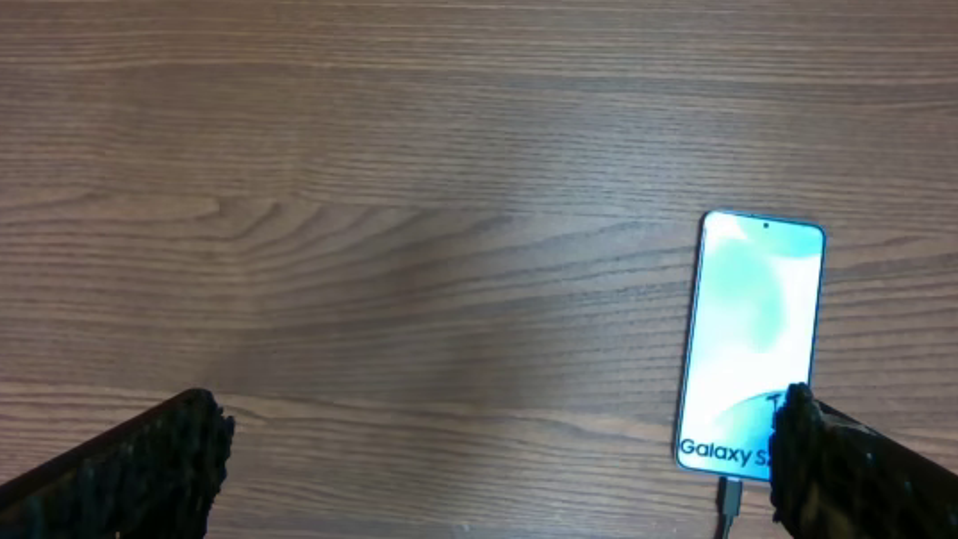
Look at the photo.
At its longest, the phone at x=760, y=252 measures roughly 15.7 centimeters.
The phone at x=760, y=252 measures 7.6 centimeters across.
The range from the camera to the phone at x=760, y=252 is 35.5 centimeters.
